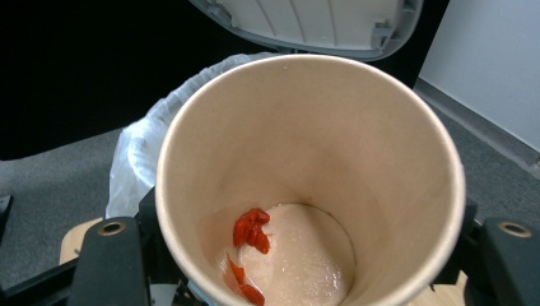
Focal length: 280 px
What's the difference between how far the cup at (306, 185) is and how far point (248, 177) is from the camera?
About 0.9 in.
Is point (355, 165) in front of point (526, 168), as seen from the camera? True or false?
True.
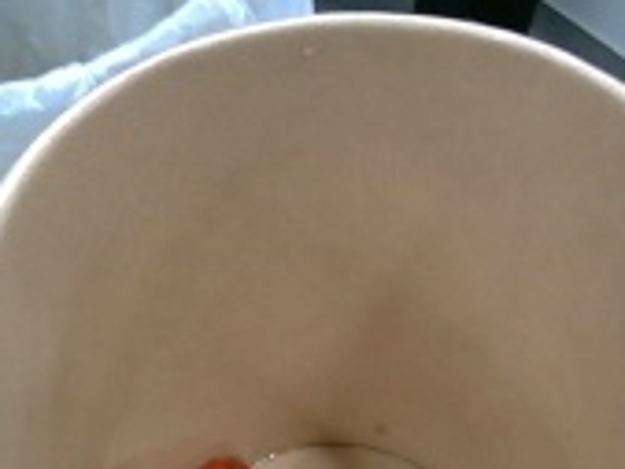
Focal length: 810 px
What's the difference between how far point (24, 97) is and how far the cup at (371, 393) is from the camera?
About 2.2 in.
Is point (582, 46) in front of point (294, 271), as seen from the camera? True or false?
False.
